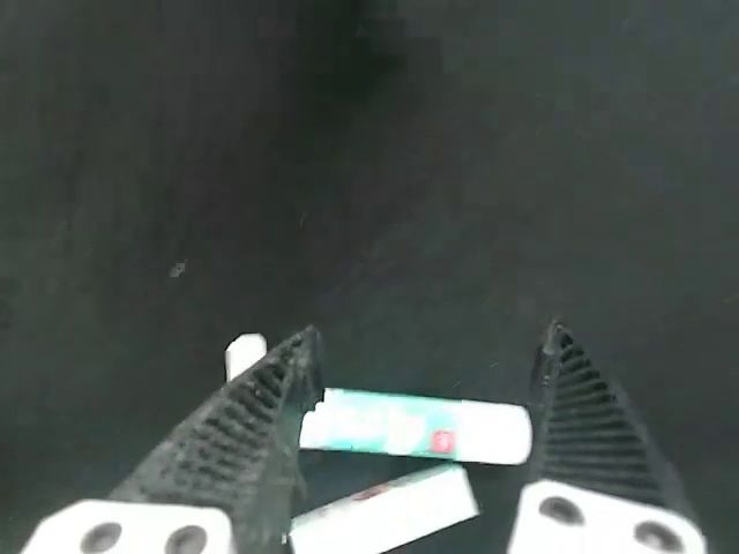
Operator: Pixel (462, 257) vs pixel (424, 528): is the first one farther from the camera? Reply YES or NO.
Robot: YES
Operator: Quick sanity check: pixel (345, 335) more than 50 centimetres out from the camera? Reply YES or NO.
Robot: NO
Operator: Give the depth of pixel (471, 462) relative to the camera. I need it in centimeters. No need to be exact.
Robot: The depth of pixel (471, 462) is 20 centimetres.
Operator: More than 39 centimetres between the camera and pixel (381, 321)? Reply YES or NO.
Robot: NO
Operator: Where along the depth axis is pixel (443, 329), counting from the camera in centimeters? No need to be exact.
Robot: From where the picture was taken, pixel (443, 329) is about 21 centimetres away.
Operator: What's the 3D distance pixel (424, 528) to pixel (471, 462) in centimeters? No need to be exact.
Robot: The distance separating pixel (424, 528) and pixel (471, 462) is roughly 3 centimetres.
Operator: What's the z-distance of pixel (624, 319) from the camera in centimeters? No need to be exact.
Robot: The picture puts pixel (624, 319) at a depth of 22 centimetres.
